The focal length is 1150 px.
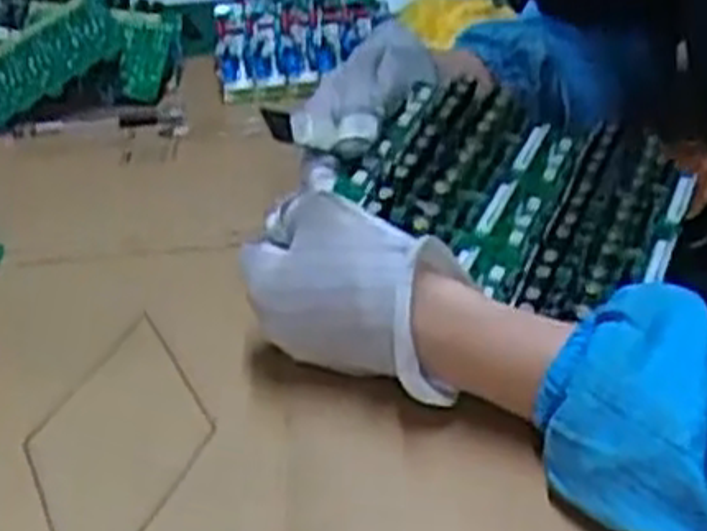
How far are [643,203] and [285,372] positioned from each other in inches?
8.75

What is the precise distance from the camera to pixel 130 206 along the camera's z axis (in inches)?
30.25

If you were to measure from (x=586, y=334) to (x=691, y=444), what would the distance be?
0.066 m

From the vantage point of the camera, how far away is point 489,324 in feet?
1.598

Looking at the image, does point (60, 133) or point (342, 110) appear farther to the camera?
point (60, 133)

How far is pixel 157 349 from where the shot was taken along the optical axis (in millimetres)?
592

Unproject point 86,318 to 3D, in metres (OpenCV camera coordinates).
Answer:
(-0.147, 0.029, 0.628)

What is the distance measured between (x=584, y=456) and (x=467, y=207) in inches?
8.36

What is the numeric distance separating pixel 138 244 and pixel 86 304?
0.082 m

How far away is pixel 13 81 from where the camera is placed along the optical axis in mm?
886

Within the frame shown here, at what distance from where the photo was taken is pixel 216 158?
85.1cm

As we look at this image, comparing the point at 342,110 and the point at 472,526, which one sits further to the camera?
the point at 342,110

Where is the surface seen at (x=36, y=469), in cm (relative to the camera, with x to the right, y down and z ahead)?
(-14.2, 9.1, 50.8)

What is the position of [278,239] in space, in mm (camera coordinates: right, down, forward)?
(-35, -12, 547)

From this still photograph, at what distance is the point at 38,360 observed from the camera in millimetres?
589

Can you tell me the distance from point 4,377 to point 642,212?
13.58 inches

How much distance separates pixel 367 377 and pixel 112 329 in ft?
0.513

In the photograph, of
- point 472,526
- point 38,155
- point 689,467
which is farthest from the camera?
point 38,155

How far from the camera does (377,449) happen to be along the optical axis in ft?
1.638

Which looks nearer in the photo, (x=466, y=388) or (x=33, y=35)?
(x=466, y=388)

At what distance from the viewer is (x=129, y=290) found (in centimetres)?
65.2

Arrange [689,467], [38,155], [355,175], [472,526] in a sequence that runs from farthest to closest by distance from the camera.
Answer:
[38,155] > [355,175] > [472,526] > [689,467]

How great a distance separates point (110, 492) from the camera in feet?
1.639
